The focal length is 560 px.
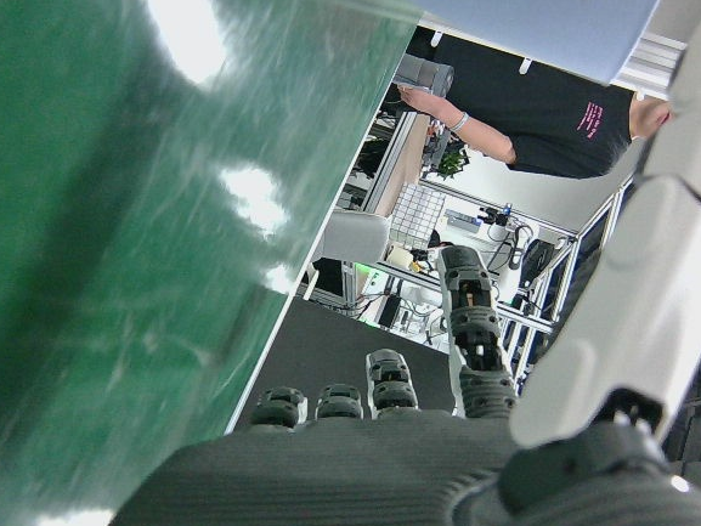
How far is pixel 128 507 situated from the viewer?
0.277 feet

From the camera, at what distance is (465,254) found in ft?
0.715

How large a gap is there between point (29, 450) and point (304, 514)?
6.0 centimetres

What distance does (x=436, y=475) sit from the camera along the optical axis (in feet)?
0.275

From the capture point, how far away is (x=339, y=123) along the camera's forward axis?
262 millimetres

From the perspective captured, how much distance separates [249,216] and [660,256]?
13.0 centimetres

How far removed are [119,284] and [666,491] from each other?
0.099m

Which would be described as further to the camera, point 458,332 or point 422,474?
point 458,332

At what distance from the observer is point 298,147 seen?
206 millimetres

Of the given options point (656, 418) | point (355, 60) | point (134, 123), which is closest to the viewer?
point (656, 418)

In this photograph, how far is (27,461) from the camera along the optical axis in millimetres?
105

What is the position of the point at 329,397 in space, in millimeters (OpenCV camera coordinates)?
(-8, 52, 216)

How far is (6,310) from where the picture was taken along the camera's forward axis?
0.272 ft

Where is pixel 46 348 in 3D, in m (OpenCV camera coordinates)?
(-0.052, 0.015, 0.097)

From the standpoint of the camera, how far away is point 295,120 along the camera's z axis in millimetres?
188

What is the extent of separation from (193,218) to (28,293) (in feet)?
0.175

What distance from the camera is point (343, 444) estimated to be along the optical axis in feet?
0.306

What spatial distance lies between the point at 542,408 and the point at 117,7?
8.3cm

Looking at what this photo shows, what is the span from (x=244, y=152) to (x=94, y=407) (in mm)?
74

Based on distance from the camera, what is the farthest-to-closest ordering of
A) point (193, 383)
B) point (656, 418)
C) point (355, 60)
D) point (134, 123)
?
point (355, 60), point (193, 383), point (134, 123), point (656, 418)

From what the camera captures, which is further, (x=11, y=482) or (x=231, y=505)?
(x=11, y=482)

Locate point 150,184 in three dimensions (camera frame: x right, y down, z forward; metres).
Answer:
(-0.038, -0.015, 0.109)

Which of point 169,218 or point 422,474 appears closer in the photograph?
point 422,474
